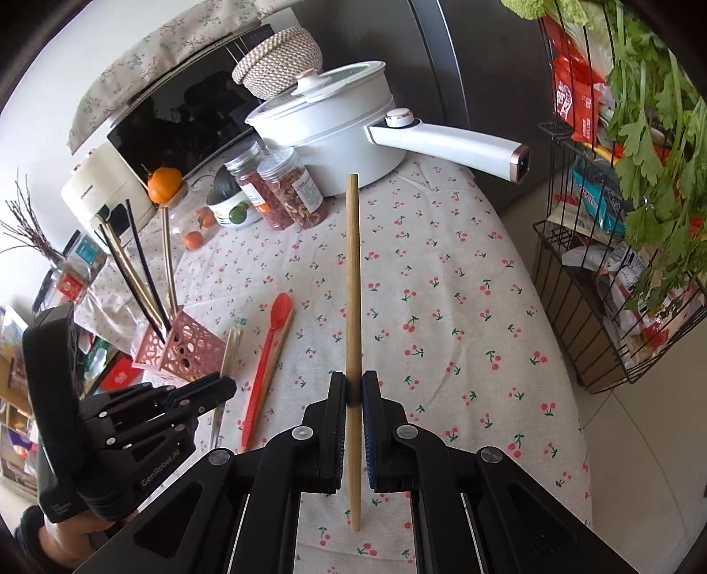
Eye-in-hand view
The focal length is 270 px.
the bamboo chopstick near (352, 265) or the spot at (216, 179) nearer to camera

the bamboo chopstick near (352, 265)

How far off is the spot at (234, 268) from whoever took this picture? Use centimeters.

~42 centimeters

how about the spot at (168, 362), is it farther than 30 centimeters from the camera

no

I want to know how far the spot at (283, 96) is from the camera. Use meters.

~0.34 meters

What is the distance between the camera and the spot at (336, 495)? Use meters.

~0.19 meters

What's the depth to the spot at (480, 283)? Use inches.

~10 inches

